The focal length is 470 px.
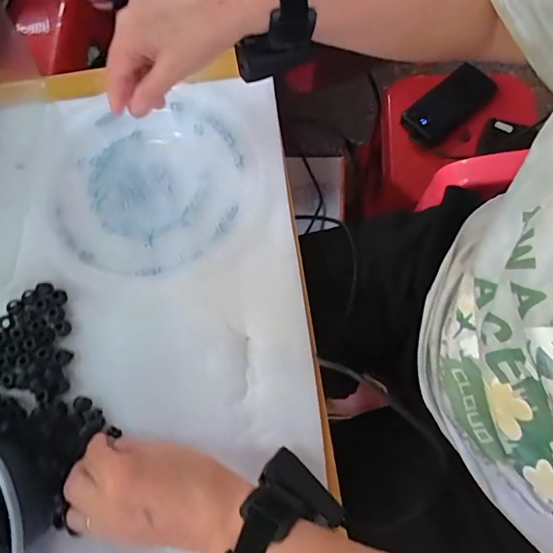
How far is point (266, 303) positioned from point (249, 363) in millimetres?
61

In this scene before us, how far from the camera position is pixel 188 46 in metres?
0.368

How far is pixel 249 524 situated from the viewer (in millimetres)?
336

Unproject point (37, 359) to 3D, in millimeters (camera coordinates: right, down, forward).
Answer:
(-232, 80, 461)

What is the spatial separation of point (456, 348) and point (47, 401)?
385 millimetres

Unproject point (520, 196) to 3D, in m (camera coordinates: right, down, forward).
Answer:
(0.189, -0.063, 0.356)

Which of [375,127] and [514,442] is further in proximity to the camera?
[375,127]

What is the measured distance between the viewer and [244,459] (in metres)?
0.434

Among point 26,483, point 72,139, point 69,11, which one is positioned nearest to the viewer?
point 26,483

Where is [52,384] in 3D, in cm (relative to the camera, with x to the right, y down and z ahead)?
(-21.5, 10.3, 45.5)

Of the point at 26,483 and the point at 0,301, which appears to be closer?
the point at 26,483

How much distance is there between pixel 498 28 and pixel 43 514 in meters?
0.562

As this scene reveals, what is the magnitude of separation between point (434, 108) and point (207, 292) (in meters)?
0.540

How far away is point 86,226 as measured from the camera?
1.649 feet

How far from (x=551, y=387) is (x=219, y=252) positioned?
31.5cm

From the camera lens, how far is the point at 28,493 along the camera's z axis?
0.417m

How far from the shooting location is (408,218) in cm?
56.6

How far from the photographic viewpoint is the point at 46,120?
0.555 meters

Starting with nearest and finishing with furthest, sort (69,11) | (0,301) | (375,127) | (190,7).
1. (190,7)
2. (0,301)
3. (69,11)
4. (375,127)

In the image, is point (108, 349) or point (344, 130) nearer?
point (108, 349)

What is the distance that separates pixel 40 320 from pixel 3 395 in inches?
3.00

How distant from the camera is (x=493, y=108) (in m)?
0.772

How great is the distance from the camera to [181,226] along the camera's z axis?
1.613ft
